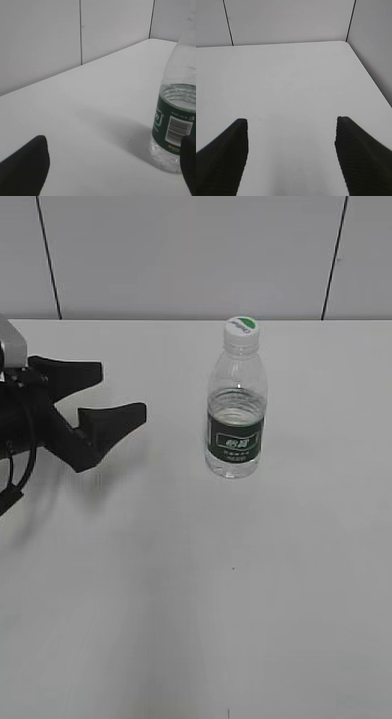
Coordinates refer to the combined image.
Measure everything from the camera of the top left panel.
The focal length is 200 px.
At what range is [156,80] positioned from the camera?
418 millimetres

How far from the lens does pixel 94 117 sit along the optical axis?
0.303 meters

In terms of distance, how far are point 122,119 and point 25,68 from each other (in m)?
0.217

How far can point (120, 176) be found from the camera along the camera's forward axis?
0.210 meters

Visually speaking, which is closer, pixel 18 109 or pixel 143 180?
pixel 143 180

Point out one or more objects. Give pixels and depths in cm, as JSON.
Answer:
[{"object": "bottle", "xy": [190, 102], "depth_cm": 19.4}]

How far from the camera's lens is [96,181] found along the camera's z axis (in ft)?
0.678

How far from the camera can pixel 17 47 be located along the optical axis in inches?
14.37

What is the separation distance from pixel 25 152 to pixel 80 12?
436mm

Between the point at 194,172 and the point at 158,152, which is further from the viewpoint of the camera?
the point at 158,152

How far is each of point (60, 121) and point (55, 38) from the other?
212mm

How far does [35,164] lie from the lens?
0.105m

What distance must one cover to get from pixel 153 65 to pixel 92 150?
327 mm

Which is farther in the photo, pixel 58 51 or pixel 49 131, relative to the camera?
pixel 58 51

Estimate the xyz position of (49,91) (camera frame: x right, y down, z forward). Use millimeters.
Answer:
(-90, -12, 377)

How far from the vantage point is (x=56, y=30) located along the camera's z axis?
423 mm

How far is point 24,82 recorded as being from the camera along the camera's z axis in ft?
1.322

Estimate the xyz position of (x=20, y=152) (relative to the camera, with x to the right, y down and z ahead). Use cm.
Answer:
(-3.7, 2.6, 10.0)
